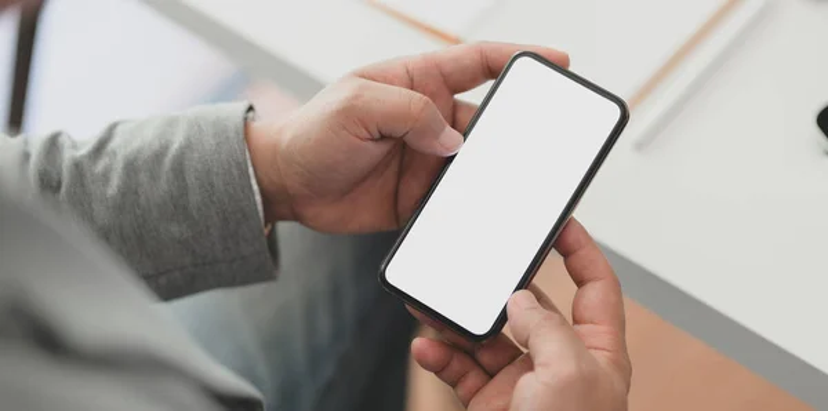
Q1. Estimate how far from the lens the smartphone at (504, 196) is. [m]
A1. about 0.638 meters

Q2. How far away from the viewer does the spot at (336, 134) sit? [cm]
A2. about 64.5 centimeters

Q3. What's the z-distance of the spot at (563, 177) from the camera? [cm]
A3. about 63.0 centimeters

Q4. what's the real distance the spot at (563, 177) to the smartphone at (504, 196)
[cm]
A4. about 3.2 centimeters

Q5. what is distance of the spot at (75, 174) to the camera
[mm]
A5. about 656 millimeters

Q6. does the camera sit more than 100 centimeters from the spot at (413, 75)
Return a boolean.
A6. false

